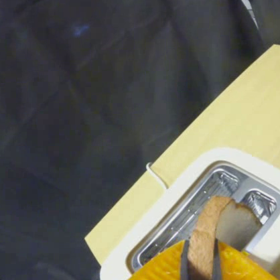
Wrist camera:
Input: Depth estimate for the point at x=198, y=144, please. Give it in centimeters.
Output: 43.2 centimeters
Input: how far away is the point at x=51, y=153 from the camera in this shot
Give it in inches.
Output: 23.9 inches
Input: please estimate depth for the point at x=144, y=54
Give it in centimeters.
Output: 59.5 centimeters
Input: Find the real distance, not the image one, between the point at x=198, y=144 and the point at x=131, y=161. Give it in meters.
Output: 0.339 meters
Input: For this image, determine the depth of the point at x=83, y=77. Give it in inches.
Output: 22.2 inches
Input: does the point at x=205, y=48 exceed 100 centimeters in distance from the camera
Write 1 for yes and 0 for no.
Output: 0
